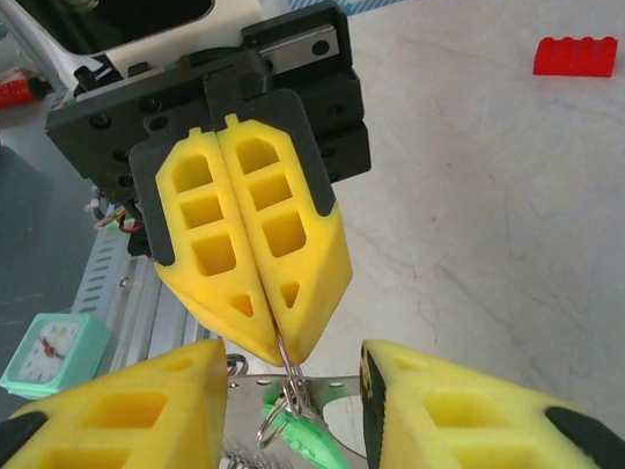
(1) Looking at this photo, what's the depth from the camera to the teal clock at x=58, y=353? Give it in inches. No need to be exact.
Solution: 14 inches.
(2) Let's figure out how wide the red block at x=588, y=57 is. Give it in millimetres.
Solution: 33 millimetres.
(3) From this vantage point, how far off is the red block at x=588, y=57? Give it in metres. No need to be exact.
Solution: 0.41 metres.
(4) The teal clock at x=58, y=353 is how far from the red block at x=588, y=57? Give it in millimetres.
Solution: 513 millimetres.
